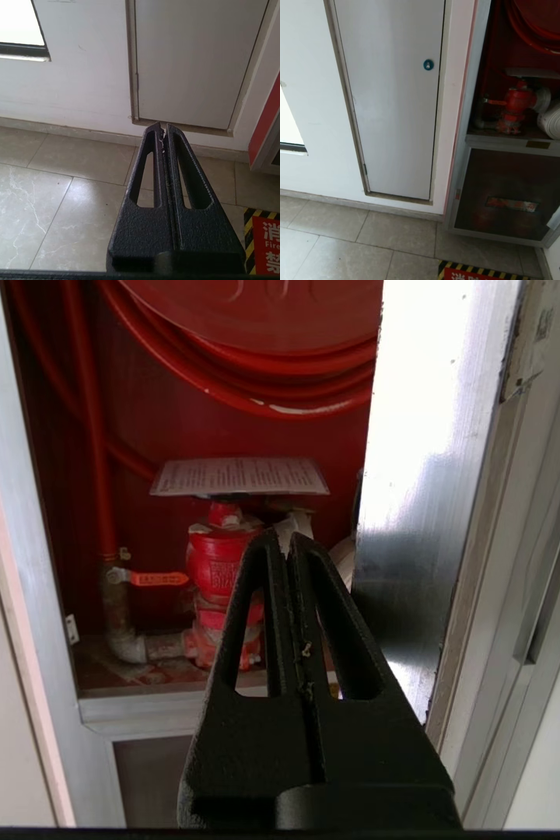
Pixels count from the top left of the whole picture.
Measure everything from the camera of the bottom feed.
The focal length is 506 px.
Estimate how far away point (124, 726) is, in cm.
67.8
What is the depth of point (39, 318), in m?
0.567
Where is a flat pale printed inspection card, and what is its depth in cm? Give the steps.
Pixel: (240, 475)
Edges: (155, 480), (322, 475)
Span in the image = sqrt((322 - 155)^2 + (480 - 475)^2) = 167 px
Physical span ≈ 19.7 cm
Distance from the camera = focal length * physical span / span in the image = 506 * 19.7 / 167 = 59.7 cm
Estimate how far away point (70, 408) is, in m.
0.606
